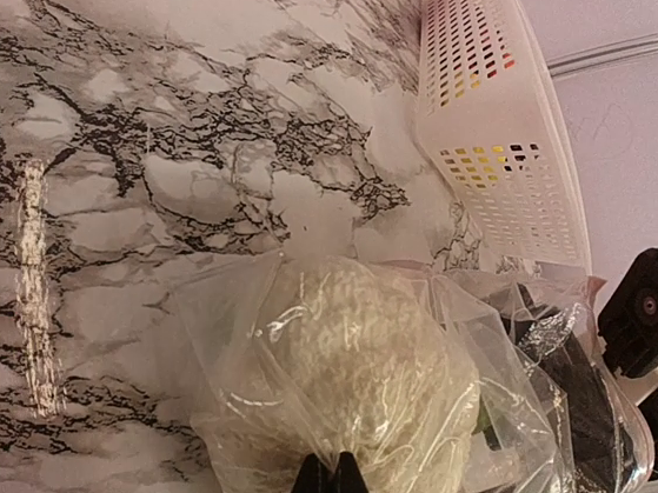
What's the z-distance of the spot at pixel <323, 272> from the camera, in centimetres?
12.9 centimetres
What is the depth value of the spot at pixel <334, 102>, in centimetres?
21.4 centimetres
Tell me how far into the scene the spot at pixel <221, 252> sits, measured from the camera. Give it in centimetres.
14.0 centimetres
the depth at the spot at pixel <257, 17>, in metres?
0.175 metres
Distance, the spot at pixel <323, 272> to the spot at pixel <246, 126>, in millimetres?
74 millimetres
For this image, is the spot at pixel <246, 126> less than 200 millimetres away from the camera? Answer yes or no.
yes
